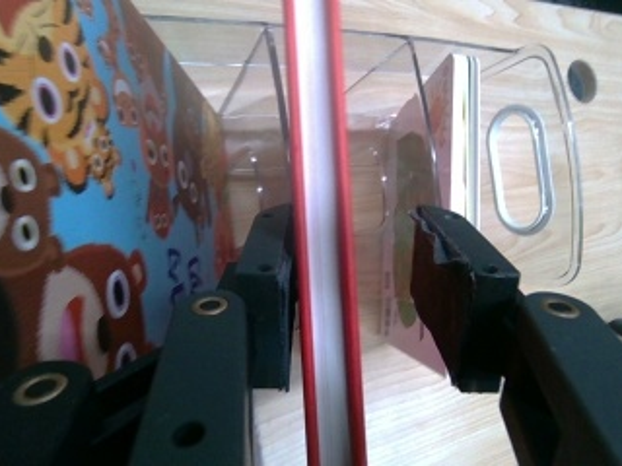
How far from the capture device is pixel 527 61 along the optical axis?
25.6 cm

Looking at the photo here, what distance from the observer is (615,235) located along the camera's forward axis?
0.476m

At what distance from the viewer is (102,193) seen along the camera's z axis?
0.340 ft

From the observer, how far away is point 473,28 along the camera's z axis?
41.0 cm

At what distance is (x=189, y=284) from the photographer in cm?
16.9

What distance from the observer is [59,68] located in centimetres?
9.2

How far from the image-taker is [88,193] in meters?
0.097

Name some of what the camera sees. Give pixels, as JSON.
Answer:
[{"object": "clear plastic holder", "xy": [533, 166]}]

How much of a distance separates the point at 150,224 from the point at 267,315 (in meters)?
0.071

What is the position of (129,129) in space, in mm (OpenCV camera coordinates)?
(-55, -31, 128)

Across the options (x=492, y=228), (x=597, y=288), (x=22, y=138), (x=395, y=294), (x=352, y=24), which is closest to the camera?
(x=22, y=138)

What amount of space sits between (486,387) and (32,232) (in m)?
0.092

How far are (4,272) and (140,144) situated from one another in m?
0.077

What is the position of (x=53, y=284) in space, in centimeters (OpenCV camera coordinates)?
(-4.8, 1.0, 8.0)

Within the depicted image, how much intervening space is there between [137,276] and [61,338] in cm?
4.1

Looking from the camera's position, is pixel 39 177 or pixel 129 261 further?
pixel 129 261

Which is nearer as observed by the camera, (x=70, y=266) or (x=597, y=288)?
(x=70, y=266)

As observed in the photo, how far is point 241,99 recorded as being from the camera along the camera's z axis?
0.315m
